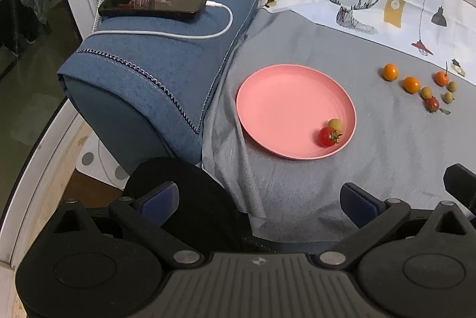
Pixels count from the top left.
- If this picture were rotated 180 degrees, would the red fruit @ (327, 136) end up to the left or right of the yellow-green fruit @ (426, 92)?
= right
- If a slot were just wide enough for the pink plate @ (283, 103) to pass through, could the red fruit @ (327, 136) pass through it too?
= yes
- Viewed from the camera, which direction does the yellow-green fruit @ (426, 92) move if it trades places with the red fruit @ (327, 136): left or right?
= left
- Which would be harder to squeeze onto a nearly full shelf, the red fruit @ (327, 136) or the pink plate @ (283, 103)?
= the pink plate
